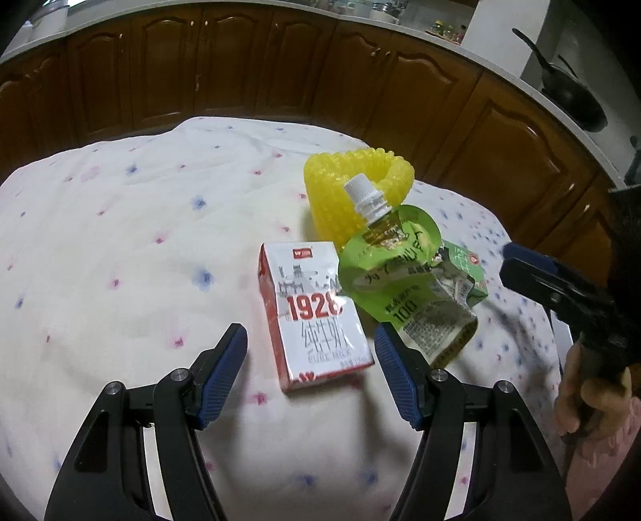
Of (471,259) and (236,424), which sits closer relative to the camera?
(236,424)

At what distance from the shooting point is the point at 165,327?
0.130 meters

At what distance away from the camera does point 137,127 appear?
35.73 inches

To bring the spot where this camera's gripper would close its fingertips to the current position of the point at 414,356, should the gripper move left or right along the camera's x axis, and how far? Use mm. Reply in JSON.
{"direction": "right", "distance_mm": 42}

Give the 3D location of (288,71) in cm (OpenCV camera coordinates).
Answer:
(-11.1, -103.4, 103.7)

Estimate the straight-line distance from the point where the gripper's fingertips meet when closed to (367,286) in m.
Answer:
0.040

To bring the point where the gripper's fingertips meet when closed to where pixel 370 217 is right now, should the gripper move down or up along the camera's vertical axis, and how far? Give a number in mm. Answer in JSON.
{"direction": "up", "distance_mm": 59}

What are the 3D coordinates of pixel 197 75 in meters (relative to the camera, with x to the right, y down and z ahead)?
(-0.544, -0.921, 0.854)

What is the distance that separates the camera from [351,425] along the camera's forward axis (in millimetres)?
123

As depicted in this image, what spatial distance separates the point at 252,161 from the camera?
0.781 ft

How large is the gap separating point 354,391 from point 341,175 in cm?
13.4

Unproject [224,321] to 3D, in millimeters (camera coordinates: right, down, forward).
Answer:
(-51, 35, 143)

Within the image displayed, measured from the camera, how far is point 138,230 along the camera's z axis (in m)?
0.163

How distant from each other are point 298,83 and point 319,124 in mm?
287

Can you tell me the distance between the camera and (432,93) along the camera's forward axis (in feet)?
2.081

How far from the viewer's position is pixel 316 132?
1.386 ft

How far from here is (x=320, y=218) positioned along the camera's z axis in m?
0.165

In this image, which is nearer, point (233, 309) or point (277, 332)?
point (277, 332)

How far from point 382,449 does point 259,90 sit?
1461 mm

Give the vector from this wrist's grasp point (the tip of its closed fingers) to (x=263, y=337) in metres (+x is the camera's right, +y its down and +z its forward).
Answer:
(-0.027, 0.009, 0.013)

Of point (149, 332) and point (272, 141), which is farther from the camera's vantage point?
point (272, 141)

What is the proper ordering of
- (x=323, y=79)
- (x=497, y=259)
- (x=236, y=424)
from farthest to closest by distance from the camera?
(x=323, y=79) → (x=497, y=259) → (x=236, y=424)

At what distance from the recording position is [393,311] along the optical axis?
0.474ft

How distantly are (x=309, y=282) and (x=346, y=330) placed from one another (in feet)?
0.115

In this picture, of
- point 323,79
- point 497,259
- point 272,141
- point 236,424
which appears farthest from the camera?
point 323,79

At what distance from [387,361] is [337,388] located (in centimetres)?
5.1

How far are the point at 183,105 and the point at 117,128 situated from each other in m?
0.380
